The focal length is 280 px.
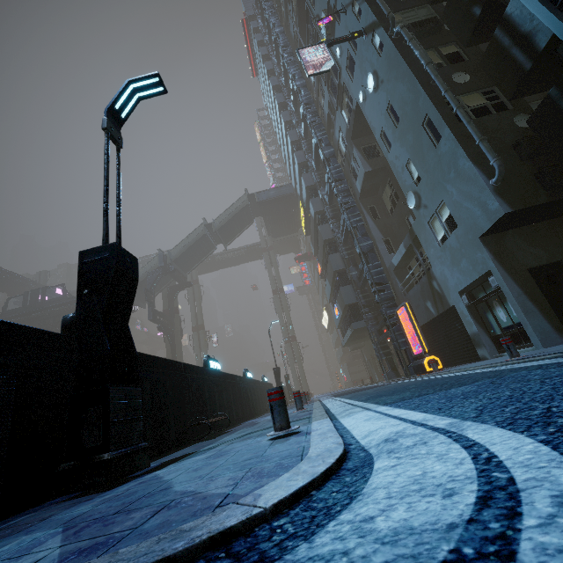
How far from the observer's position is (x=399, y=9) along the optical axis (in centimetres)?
1297

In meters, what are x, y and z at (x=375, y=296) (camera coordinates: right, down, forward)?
(5.60, 0.87, 16.83)

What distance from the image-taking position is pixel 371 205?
70.8ft

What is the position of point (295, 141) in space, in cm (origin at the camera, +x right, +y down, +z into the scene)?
(140, -1442, 2892)

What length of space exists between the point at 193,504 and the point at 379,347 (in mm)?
19655

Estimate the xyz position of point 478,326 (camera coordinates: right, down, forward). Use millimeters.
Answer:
(8068, 1851, 11500)

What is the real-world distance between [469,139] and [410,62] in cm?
457

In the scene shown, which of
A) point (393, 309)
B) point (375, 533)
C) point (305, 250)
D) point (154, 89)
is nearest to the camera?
point (375, 533)

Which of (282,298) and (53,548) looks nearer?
(53,548)

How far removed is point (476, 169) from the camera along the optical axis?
9.35m

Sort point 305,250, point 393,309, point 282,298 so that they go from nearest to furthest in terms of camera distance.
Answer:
point 393,309 → point 282,298 → point 305,250

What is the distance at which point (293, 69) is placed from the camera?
24.4 metres

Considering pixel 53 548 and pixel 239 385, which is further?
pixel 239 385

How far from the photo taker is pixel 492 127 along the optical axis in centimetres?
991

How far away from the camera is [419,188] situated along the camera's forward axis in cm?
1302

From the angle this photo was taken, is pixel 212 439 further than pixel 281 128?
No

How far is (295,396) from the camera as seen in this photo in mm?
8422

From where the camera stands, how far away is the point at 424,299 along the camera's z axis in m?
15.3

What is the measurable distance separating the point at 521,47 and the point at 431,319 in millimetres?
11386

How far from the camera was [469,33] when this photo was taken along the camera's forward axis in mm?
10047

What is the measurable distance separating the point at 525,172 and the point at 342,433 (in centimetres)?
1081

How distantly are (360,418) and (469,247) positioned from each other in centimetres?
986

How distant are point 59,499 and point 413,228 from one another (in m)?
15.6
